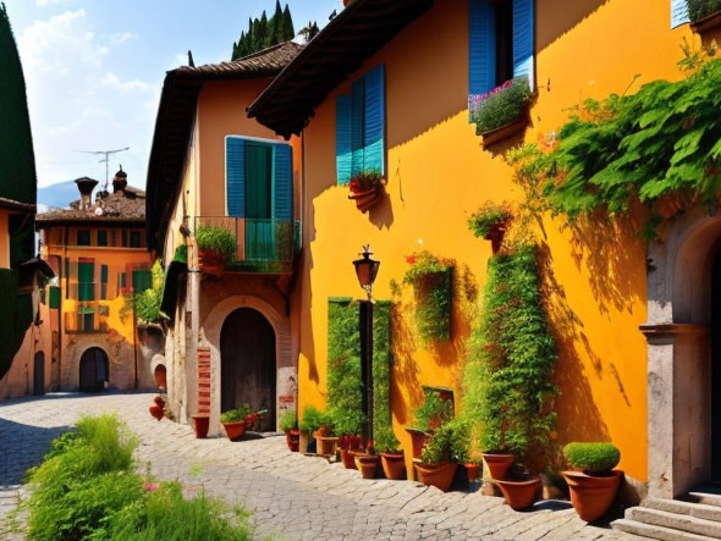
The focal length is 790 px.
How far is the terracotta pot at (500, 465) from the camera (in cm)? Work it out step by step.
Endpoints: (482, 458), (514, 458)
Actual size ≈ 32.2 cm
Size in the image = 514 − 482 = 32 px
Distance from the camera = focal length × actual size / size in the image = 790 × 32.2 / 32 = 794.9 cm
